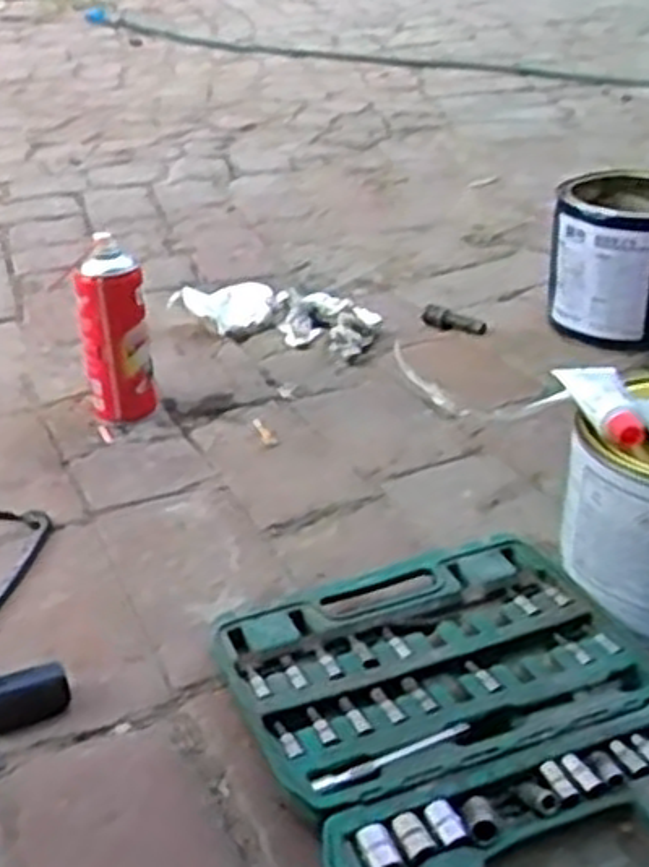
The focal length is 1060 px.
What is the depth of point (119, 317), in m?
0.989
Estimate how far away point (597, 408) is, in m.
0.704
